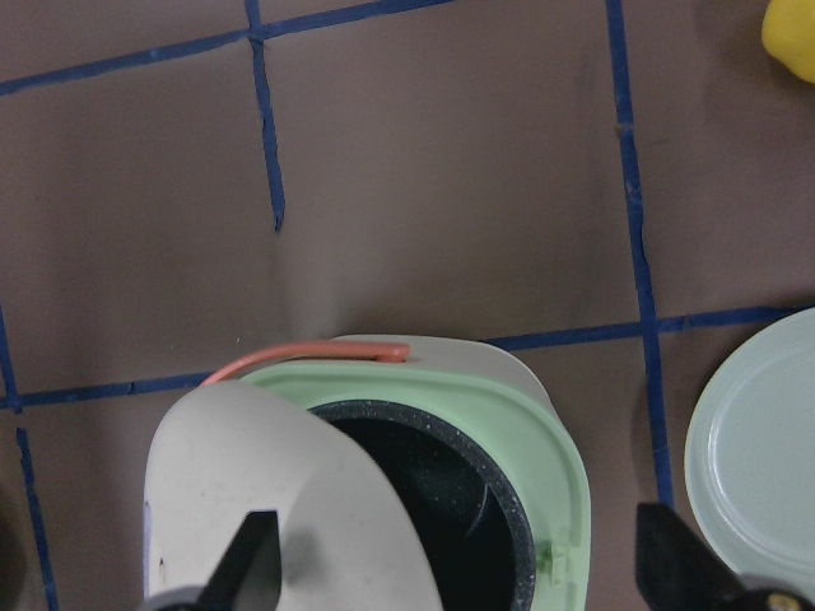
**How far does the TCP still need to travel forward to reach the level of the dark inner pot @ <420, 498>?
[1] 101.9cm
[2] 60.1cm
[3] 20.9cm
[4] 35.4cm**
[3] 20.9cm

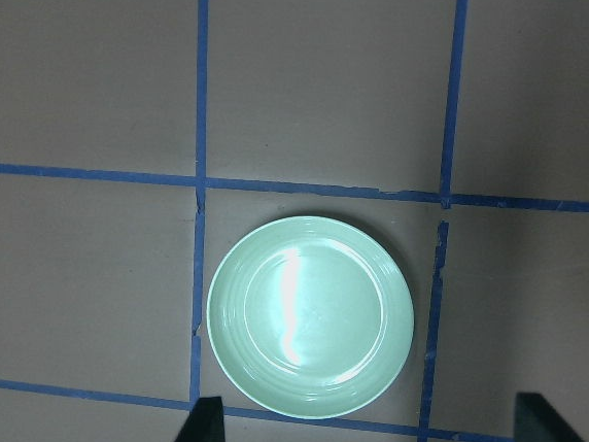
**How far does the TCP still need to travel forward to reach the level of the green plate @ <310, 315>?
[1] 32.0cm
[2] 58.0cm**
[1] 32.0cm

